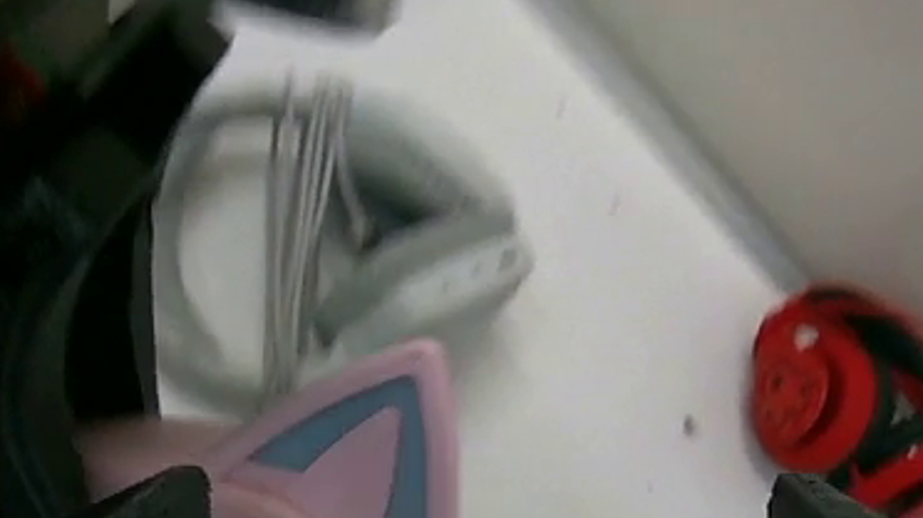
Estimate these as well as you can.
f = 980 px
Which side would I find the grey headset on relative to my fingers, left or right?
A. right
B. left
B.
What depth would a depth sensor at the camera report for the grey headset?
A. 33.2 cm
B. 23.6 cm
C. 65.8 cm
D. 46.7 cm
D.
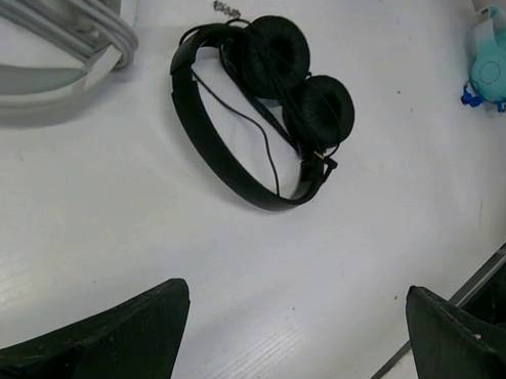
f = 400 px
Which side would I find the headphones located at (264, 54) on relative to my fingers, left or right?
A. left
B. right
A.
What depth would a depth sensor at the camera report for the headphones located at (264, 54)?
A. 60.0 cm
B. 33.6 cm
B.
